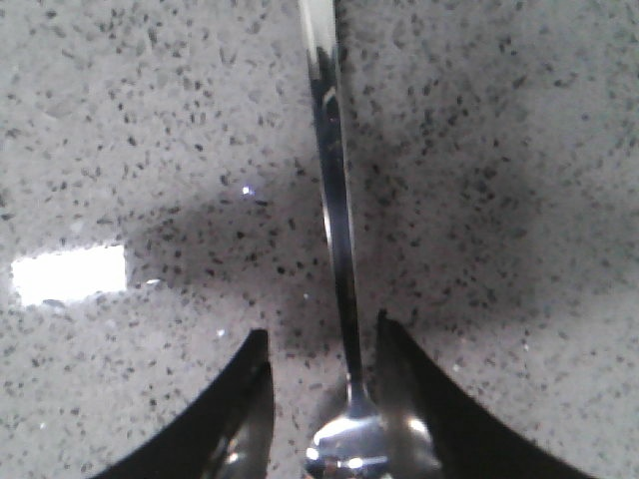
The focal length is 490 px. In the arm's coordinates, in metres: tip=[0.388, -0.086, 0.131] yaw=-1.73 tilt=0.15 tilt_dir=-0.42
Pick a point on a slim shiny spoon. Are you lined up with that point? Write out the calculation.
Slim shiny spoon: at (338, 250)
Spot straight below the gripper: (324, 323)
Gap right in the image ≈ 0.004 m
Gap up in the image ≈ 0.021 m
Image right, in the arm's axes = (cos(yaw), sin(yaw)) = (cos(-1.73), sin(-1.73)) = (-0.159, -0.987)
Image up, in the arm's axes = (-sin(yaw), cos(yaw)) = (0.987, -0.159)
Move = gap right × image right + gap up × image up = 0.004 × (-0.159, -0.987) + 0.021 × (0.987, -0.159) = (0.020, -0.007) m
Target = tip + move = (0.388, -0.086) + (0.020, -0.007) = (0.408, -0.093) m
Length of the move = √(0.020² + (-0.007)²) = 0.021 m
Lined up (within 0.02 m)? 0.021 ≥ 0.02, so no
